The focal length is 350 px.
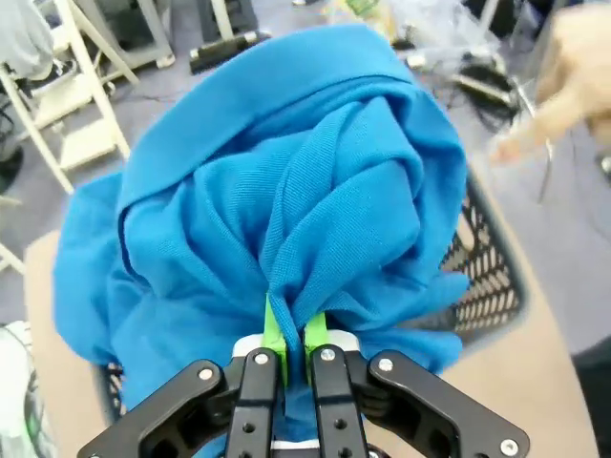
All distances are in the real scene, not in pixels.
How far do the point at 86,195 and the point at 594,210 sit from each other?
72.24 inches

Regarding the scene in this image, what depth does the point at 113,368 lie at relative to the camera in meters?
0.21

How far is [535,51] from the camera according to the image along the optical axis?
1.13 meters

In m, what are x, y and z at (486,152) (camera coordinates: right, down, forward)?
(0.805, -0.381, 1.376)

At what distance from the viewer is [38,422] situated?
403mm

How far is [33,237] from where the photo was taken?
135.4 cm

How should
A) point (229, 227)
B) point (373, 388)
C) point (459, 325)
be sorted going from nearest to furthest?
1. point (373, 388)
2. point (229, 227)
3. point (459, 325)

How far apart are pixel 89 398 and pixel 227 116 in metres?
0.36

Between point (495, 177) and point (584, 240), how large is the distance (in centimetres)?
51.9

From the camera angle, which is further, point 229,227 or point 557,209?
point 557,209

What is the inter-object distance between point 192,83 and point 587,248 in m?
2.07

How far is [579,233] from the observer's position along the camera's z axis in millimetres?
1200

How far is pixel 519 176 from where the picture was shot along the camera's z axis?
4.340 feet

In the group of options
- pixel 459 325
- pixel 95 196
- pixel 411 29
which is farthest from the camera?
pixel 411 29

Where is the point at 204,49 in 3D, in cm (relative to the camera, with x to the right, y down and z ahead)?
(-55.4, -103.9, 166.9)

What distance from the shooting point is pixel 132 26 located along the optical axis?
1.59 meters

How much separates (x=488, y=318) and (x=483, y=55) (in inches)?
71.74

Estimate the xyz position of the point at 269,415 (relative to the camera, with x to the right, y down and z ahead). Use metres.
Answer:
(-0.009, 0.045, 0.081)

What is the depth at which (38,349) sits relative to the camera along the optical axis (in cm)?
32.9

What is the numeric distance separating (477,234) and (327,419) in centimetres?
21.6

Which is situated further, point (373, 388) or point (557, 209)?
point (557, 209)

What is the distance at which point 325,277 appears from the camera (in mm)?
117
